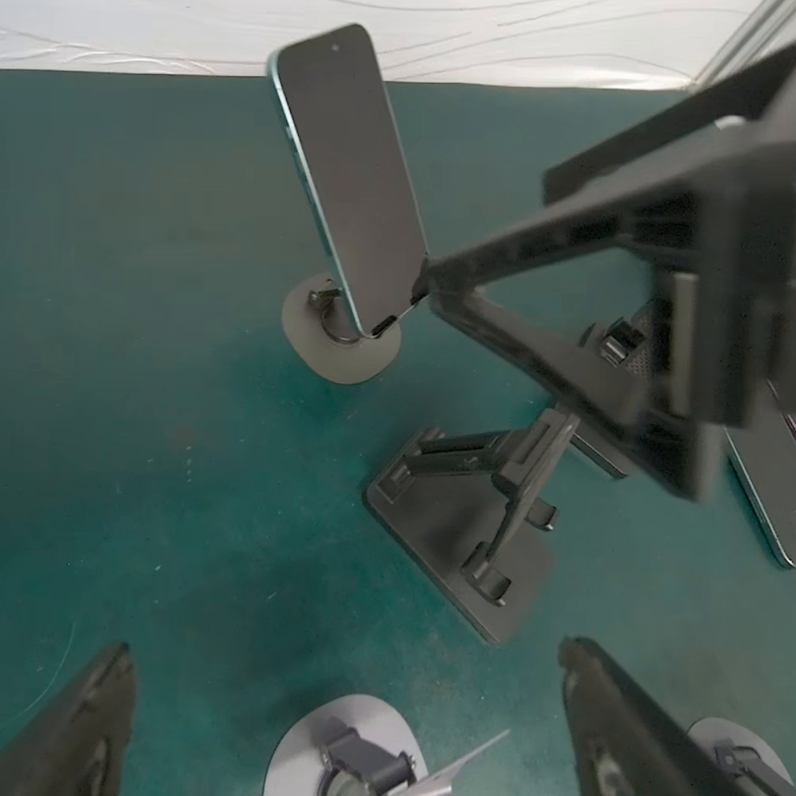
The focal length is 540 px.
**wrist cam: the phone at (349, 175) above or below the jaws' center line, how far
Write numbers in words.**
forty-six millimetres up

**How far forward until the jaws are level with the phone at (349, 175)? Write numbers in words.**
two hundred thirty-seven millimetres

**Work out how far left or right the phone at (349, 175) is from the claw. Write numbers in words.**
five millimetres right

